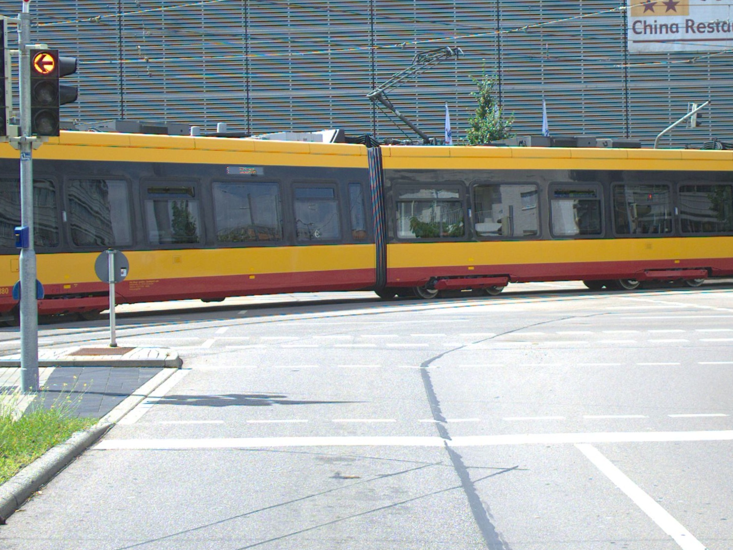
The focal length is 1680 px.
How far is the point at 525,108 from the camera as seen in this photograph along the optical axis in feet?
234

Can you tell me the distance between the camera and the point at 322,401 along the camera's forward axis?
15.3m

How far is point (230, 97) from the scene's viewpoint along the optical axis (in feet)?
235

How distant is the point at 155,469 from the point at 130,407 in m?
3.66

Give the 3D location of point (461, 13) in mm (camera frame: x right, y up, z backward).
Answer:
(4019, 11025, -71225)

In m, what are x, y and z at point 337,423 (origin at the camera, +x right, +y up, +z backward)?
(-0.23, -1.20, -13.63)

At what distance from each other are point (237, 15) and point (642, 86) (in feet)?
57.3

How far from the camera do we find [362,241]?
34.9m

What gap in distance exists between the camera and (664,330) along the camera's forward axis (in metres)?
24.7

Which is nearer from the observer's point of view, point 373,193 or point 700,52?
point 373,193

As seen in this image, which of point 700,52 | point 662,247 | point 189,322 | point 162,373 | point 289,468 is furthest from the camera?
point 700,52

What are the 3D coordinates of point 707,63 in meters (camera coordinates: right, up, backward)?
(14.41, 8.91, -70.82)

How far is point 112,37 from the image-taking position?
71860 mm

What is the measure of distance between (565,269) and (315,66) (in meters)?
35.2

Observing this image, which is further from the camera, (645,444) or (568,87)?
(568,87)

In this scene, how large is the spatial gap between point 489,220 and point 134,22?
1500 inches

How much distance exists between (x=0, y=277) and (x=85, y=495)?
1821 cm

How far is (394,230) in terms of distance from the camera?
35.7 meters

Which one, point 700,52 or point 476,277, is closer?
point 476,277

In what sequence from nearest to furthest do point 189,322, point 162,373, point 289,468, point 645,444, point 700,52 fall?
point 289,468, point 645,444, point 162,373, point 189,322, point 700,52

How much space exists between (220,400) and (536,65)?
57.4 metres

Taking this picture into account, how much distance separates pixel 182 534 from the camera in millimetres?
8720

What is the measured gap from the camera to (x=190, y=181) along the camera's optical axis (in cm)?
3130
